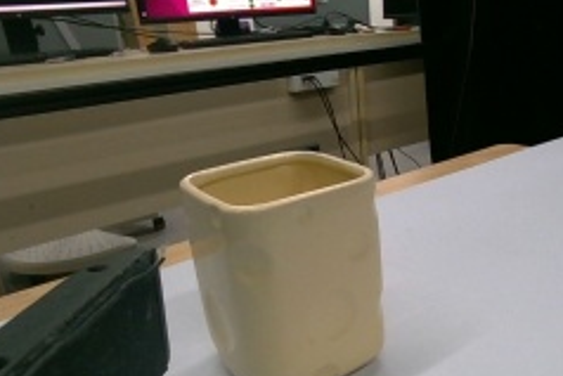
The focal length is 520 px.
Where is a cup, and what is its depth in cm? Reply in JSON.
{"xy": [285, 275], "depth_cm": 23.2}
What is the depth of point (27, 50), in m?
1.599
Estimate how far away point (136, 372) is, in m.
0.081
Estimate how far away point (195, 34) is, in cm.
186.1
